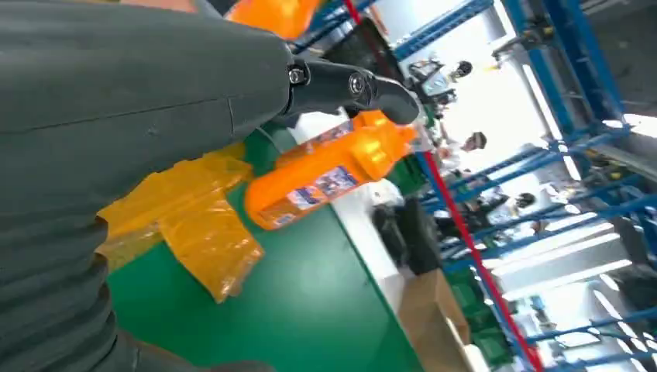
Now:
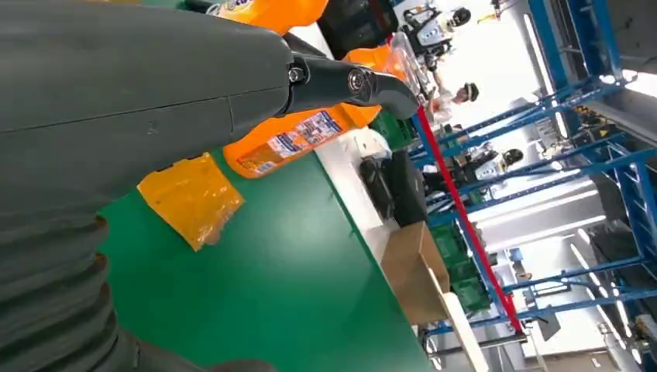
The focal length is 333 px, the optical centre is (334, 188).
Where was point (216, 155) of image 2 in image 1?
[238, 208]
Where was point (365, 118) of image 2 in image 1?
[379, 171]
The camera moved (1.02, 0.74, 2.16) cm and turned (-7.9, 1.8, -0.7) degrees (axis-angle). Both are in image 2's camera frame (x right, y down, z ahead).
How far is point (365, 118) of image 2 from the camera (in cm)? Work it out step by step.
Match in image 1: (379, 171)
Lens distortion: small
With the camera's turn undone = (379, 171) rotated by (7.9, -1.8, 0.7) degrees = (370, 125)
Shift in y = 125 − 118 = 7 px, too small to triangulate
Estimated depth ≈ 45.2 cm
